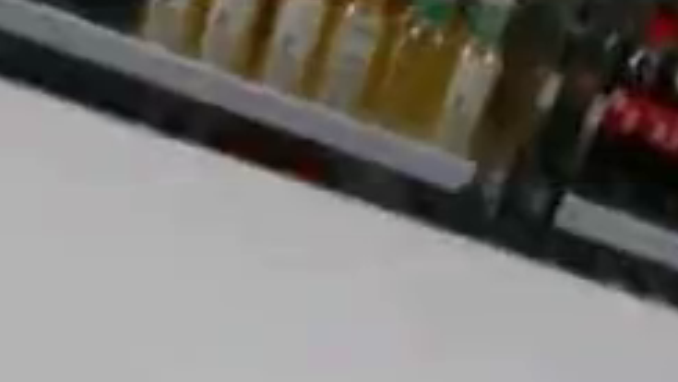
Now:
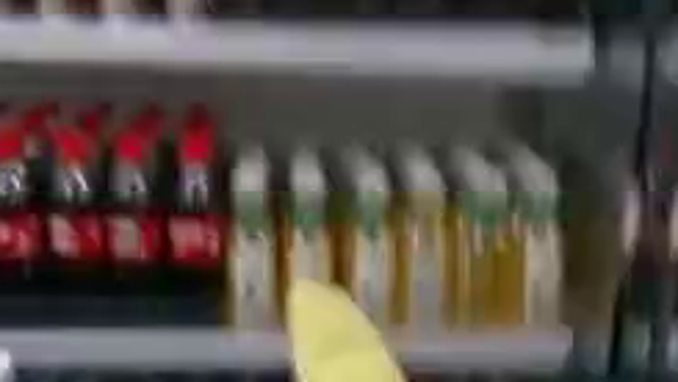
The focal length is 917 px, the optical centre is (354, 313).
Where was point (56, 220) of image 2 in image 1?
out of view
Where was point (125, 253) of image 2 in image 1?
out of view
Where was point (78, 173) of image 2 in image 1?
out of view
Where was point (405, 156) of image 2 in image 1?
out of view
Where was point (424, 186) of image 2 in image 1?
out of view
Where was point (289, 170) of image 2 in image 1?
out of view
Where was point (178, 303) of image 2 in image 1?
out of view
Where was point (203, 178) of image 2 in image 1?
out of view
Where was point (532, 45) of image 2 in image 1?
out of view
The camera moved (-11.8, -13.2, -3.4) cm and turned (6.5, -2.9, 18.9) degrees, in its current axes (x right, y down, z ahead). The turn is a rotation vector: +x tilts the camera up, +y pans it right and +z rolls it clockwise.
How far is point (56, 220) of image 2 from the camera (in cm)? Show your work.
Match in image 1: out of view, so can't triangulate
Depth by eye ~ 106.8 cm
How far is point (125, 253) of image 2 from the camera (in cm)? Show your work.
Match in image 1: out of view, so can't triangulate
Depth by eye ~ 108.6 cm
